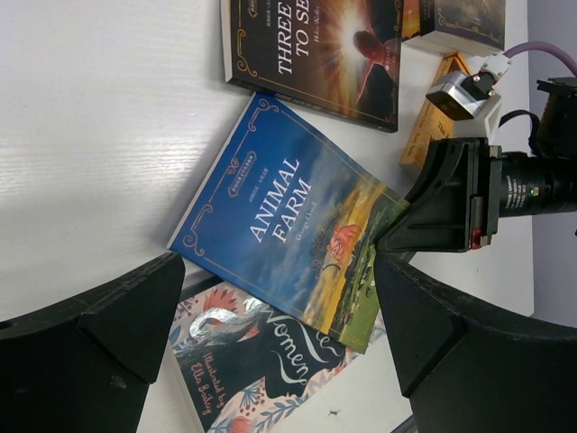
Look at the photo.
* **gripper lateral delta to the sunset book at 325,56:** Right: 3.7 centimeters
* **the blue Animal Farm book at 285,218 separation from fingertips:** 12.7 centimeters
